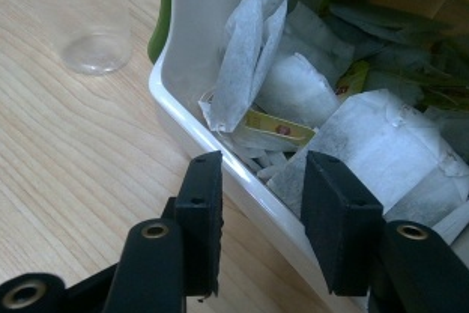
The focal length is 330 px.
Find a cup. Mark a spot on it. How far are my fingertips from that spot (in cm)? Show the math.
Where the fingertips would meet: at (256, 184), depth ≈ 11.2 cm
Cup: at (81, 11), depth ≈ 17.9 cm
Ahead = object depth - fingertip depth = 17.9 - 11.2 = 6.7 cm
Right of the fingertips ≈ -9.1 cm
Down from the fingertips ≈ -9.1 cm
Total distance = √(ahead² + right² + down²) = √(6.7² + (-9.1)² + (-9.1)²) = 14.5 cm
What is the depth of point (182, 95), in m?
0.149
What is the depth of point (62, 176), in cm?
17.5
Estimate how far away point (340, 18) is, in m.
0.167
